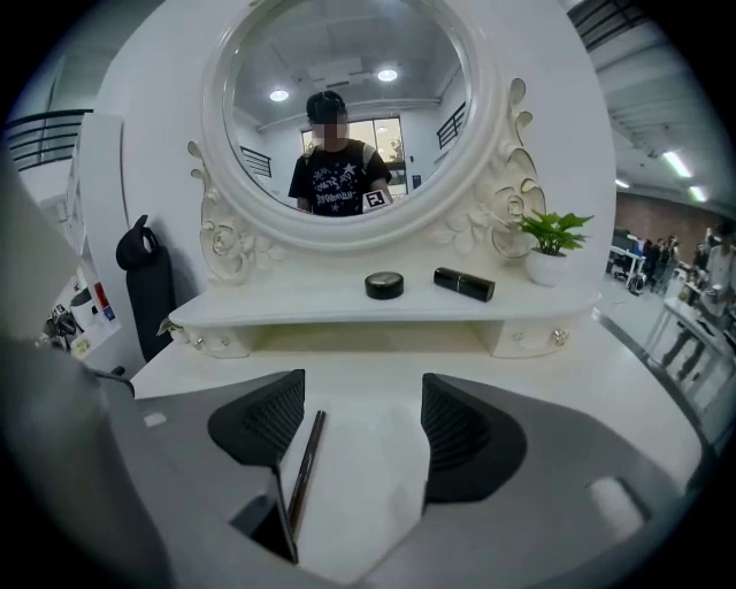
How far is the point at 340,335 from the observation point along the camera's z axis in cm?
29.4

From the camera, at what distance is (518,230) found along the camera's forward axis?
0.20 metres

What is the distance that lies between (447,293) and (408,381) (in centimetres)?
11.7

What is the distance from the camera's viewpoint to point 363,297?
0.22 m

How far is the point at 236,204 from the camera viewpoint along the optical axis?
9.49 inches

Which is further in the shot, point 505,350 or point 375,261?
point 375,261

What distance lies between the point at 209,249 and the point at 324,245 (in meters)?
0.27

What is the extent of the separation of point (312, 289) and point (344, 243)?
0.09 m

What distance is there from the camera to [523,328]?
17.0 cm

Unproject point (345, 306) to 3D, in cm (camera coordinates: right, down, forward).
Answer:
(-2.3, 1.9, 20.0)

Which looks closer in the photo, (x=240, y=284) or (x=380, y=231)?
(x=380, y=231)

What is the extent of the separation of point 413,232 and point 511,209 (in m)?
0.15

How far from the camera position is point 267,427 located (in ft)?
0.18

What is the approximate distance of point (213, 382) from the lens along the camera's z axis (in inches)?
8.05

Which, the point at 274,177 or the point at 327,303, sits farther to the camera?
the point at 274,177

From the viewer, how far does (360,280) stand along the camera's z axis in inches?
10.91

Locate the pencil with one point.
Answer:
[308,457]

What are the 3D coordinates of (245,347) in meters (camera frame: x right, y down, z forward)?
(-0.202, 0.097, 0.252)
